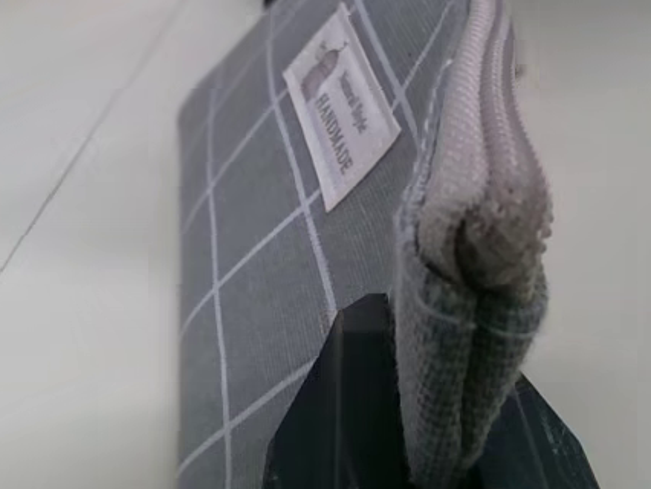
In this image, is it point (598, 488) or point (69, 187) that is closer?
point (598, 488)

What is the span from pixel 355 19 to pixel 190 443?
0.114m

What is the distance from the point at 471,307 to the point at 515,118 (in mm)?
27

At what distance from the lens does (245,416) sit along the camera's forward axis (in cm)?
13.7

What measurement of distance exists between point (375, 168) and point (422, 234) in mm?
71

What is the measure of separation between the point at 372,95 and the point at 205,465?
93 mm

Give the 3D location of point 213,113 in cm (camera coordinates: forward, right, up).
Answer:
(22.7, -4.1, 4.8)

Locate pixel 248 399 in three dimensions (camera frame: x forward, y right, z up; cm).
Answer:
(13.8, -1.8, -3.5)

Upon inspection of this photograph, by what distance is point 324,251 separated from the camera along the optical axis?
0.132 m

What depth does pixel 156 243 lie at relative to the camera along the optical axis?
216mm

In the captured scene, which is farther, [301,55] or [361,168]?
[301,55]

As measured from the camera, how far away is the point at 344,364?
0.221 feet

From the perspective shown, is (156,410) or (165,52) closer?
(156,410)

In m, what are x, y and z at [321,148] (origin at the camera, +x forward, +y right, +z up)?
(0.145, -0.001, 0.023)

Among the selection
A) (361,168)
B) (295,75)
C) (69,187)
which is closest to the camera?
(361,168)

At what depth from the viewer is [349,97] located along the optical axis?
0.470ft

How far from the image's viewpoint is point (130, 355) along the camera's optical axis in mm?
184

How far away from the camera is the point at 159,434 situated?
0.518 ft

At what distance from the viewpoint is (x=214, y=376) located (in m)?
0.153

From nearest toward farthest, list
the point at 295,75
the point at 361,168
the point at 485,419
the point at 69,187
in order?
the point at 485,419
the point at 361,168
the point at 295,75
the point at 69,187

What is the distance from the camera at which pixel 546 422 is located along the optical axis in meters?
0.065

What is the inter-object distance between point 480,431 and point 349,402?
0.044ft

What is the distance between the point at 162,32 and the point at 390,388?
325 mm
